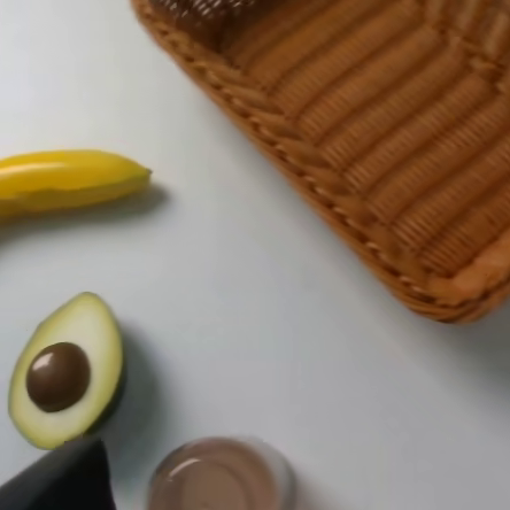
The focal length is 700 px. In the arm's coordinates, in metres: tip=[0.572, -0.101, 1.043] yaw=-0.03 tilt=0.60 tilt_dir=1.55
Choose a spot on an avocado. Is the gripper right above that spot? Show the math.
Avocado: pixel (63, 373)
Going straight down, the gripper lands at: (350, 429)
Offset right in the image: about -0.159 m
Offset up in the image: about 0.032 m
Image right, in the arm's axes = (cos(yaw), sin(yaw)) = (cos(-0.03), sin(-0.03)) = (1.000, -0.030)
Image up, in the arm's axes = (-sin(yaw), cos(yaw)) = (0.030, 1.000)
Move = offset right * image right + offset up * image up = -0.159 * (1.000, -0.030) + 0.032 * (0.030, 1.000) = (-0.158, 0.037) m
Target = tip + move = (0.572, -0.101) + (-0.158, 0.037) = (0.414, -0.064) m
Distance to move = sqrt((-0.158)^2 + 0.037^2) = 0.162 m
Lined up (within 0.02 m)? 0.162 >= 0.02, so no
